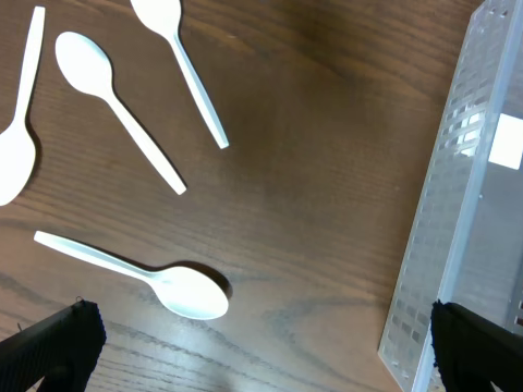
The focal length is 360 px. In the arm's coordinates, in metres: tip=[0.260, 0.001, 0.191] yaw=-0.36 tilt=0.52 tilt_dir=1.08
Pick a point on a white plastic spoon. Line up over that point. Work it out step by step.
White plastic spoon: at (157, 22)
Spot straight below the gripper: (243, 250)
Gap right in the image ≈ -0.076 m
Gap up in the image ≈ 0.190 m
Image right, in the arm's axes = (cos(yaw), sin(yaw)) = (cos(-0.36), sin(-0.36)) = (0.936, -0.352)
Image up, in the arm's axes = (-sin(yaw), cos(yaw)) = (0.352, 0.936)
Move = gap right * image right + gap up * image up = -0.076 * (0.936, -0.352) + 0.190 * (0.352, 0.936) = (-0.004, 0.205) m
Target = tip + move = (0.260, 0.001) + (-0.004, 0.205) = (0.256, 0.206) m
Distance to move = sqrt((-0.004)^2 + 0.205^2) = 0.205 m
Lined up before the move (within 0.02 m)? 0.205 >= 0.02, so no
